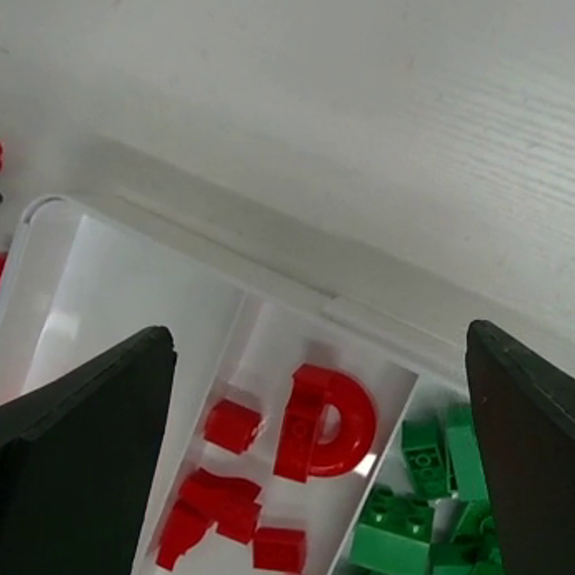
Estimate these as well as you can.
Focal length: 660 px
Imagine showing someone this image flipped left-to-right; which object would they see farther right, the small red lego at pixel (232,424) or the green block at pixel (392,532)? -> The small red lego.
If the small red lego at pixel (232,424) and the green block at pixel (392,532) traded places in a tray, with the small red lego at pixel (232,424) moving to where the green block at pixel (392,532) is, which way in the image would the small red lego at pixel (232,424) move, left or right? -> Right.
